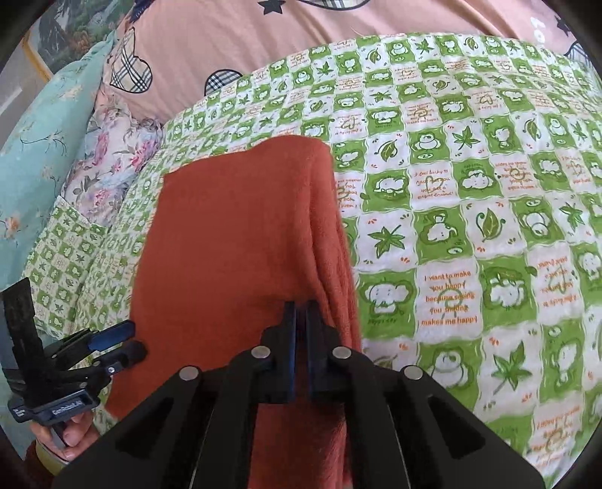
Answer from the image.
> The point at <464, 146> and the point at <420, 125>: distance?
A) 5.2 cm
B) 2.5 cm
A)
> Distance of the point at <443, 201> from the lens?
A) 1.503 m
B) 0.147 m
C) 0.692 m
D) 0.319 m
B)
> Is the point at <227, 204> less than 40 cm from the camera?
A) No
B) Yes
B)
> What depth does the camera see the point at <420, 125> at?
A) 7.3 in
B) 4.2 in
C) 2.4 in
A)
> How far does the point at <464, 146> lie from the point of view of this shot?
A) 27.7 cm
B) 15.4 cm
B)
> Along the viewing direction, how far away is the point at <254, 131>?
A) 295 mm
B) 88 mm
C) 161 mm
A)
